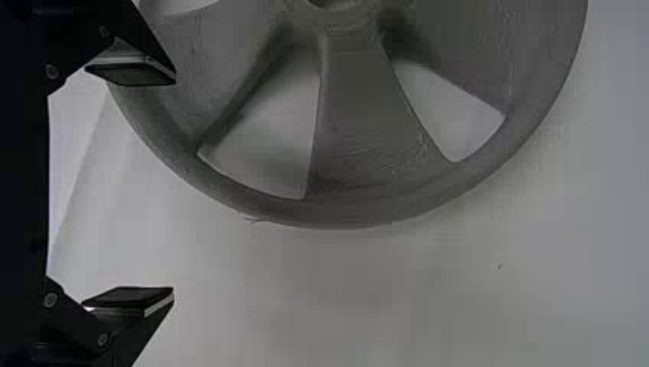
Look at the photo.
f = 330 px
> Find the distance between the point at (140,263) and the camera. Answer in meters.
about 0.232 m
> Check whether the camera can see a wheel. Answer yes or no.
yes
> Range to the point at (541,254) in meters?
about 0.221 m
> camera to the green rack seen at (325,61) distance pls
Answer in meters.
I don't see any green rack in this image.
